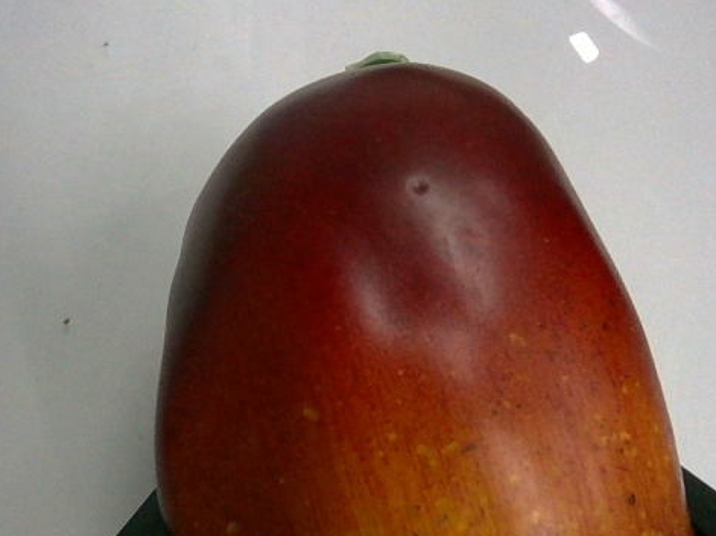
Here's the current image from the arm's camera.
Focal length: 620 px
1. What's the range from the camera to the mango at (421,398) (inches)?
2.4 in from the camera.
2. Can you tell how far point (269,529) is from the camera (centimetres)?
Point (269,529) sits about 6.0 cm away.
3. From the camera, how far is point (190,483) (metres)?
It's roughly 0.064 m from the lens.
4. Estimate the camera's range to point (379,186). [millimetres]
Estimated at 68 mm.
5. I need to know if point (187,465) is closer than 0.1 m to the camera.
yes
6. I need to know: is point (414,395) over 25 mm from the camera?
yes
